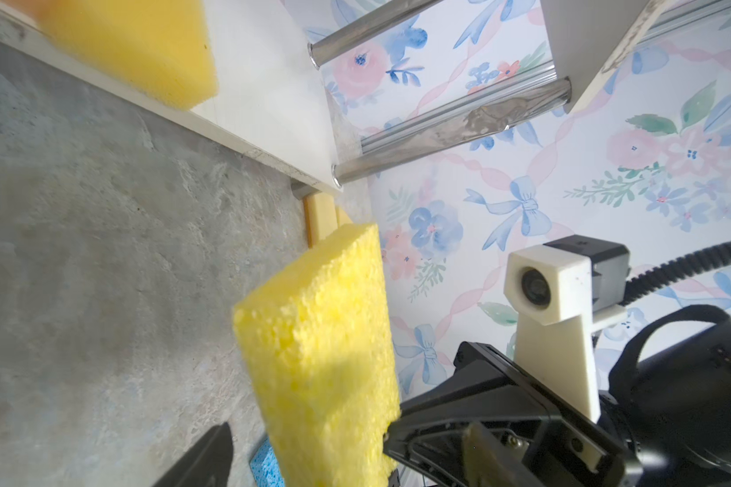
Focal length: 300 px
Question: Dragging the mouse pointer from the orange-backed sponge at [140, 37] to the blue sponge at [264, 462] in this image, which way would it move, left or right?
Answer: Right.

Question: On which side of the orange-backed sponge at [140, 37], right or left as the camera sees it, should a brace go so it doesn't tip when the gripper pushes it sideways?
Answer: Left.

